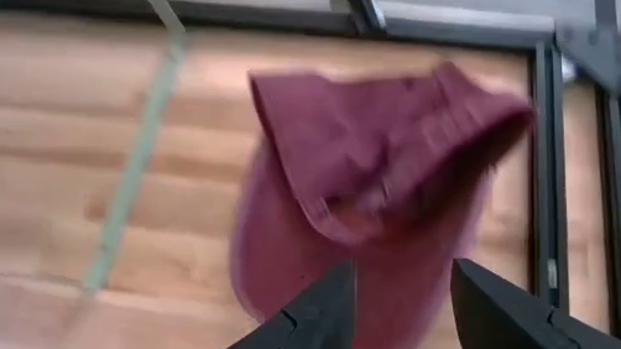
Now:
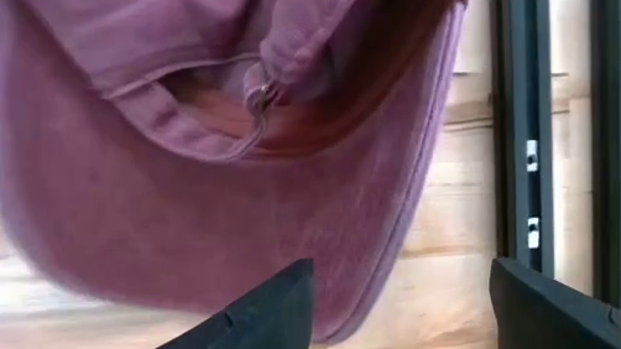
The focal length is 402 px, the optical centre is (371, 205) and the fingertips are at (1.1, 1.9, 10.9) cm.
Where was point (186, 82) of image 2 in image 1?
[337, 202]
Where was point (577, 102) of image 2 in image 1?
[594, 248]
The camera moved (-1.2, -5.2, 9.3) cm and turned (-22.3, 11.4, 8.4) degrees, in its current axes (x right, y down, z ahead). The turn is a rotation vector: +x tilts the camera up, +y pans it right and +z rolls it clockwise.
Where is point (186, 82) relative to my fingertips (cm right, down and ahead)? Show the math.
Same point in image 1: (337, 202)
Lens distortion: small
Corrected for the turn = (337, 202) rotated by (22.3, -11.4, -8.4) degrees = (234, 45)
Parallax in x = 234 − 186 = 48 px
Pixels from centre = 234 − 371 = -137 px
Depth = (focal length × move right − pixels from centre × move ahead) ÷ parallax = (402 × (-1.2) − (-137) × 9.3) ÷ 48 = (-482.4 − (-1274.1)) ÷ 48 = 791.7 ÷ 48 = 16.5 cm
Right of the camera = (x − centre x) × depth ÷ focal length = (186 − 371) × 16.5 ÷ 402 = -7.6 cm
Down from the camera = (y − centre y) × depth ÷ focal length = (82 − 205) × 16.5 ÷ 402 = -5.0 cm
Offset = (right, down, depth) − fingertips = (-7.6, -5.0, 16.5) − (1.1, 1.9, 10.9) = (-8.7, -6.9, 5.6) cm
Between the fingers? no
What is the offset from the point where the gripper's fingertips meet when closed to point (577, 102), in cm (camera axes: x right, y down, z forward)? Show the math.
Same point in image 1: (594, 248)
Lens distortion: small
Corrected for the turn = (594, 248) rotated by (22.3, -11.4, -8.4) degrees = (498, 65)
Parallax in x = 498 − 577 = -79 px
Pixels from centre = 498 − 371 = 127 px
Depth = (focal length × move right − pixels from centre × move ahead) ÷ parallax = (402 × (-1.2) − 127 × 9.3) ÷ (-79) = (-482.4 − 1181.1) ÷ (-79) = -1663.5 ÷ (-79) = 21.1 cm
Right of the camera = (x − centre x) × depth ÷ focal length = (577 − 371) × 21.1 ÷ 402 = 10.8 cm
Down from the camera = (y − centre y) × depth ÷ focal length = (102 − 205) × 21.1 ÷ 402 = -5.4 cm
Offset = (right, down, depth) − fingertips = (10.8, -5.4, 21.1) − (1.1, 1.9, 10.9) = (9.7, -7.3, 10.2) cm
Between the fingers? no
